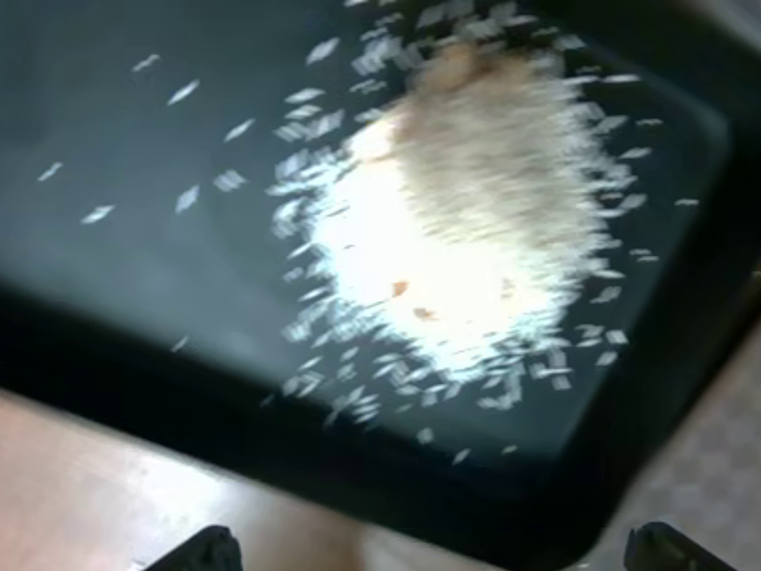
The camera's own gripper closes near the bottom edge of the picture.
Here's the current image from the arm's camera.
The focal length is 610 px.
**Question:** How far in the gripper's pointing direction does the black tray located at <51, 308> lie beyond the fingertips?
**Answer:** 13.1 centimeters.

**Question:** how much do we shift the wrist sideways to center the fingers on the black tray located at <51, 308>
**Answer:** 13.6 centimeters left.

